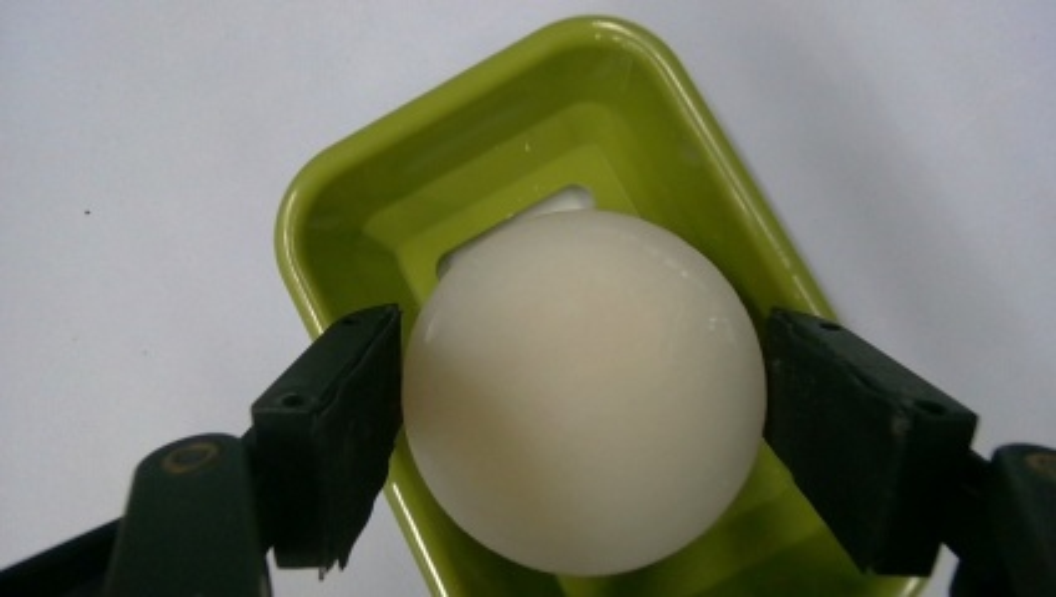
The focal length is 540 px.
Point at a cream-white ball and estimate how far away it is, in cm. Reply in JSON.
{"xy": [584, 384], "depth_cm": 7.6}
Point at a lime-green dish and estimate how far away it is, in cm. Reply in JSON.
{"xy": [576, 110], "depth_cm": 12.4}
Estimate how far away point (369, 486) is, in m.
0.079
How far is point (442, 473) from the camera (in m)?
0.078
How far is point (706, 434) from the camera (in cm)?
7.6
